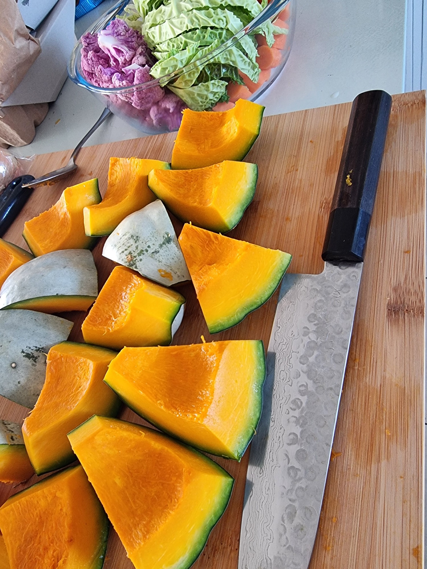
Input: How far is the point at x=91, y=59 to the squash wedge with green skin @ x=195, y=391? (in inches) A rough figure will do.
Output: 13 in
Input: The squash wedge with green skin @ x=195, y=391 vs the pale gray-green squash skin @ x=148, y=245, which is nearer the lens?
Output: the squash wedge with green skin
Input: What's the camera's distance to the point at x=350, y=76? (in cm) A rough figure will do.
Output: 50 cm
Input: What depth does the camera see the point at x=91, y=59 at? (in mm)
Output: 507 mm
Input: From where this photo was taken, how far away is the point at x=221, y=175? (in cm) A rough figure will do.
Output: 41 cm
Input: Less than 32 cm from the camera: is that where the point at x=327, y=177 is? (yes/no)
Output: no
